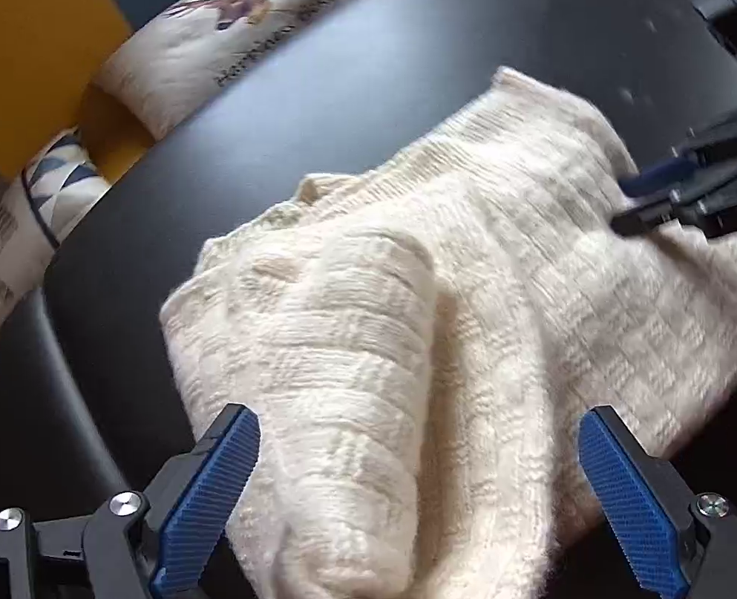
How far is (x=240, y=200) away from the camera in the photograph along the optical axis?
0.354 meters

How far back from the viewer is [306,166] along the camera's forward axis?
35.1cm

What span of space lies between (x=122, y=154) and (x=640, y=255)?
81.2 cm

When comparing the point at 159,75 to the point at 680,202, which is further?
the point at 159,75

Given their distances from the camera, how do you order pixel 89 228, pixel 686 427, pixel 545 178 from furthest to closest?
1. pixel 89 228
2. pixel 545 178
3. pixel 686 427

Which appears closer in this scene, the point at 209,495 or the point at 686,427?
the point at 209,495

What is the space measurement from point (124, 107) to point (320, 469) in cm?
87.7

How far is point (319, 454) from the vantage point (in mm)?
160

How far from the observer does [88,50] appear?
0.661 m

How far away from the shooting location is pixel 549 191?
0.833 feet

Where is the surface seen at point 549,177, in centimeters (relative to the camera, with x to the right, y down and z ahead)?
(10.9, -7.4, 25.6)

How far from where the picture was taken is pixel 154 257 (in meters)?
0.354

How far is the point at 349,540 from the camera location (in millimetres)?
137

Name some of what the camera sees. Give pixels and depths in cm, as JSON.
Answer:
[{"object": "cream knitted sweater", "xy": [455, 280], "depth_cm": 23.1}]

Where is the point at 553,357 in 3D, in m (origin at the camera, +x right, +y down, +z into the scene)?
(0.094, 0.030, 0.219)

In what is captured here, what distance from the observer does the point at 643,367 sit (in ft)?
0.691

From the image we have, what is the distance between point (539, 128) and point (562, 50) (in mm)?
147

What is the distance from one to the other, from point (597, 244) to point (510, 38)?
25.2cm
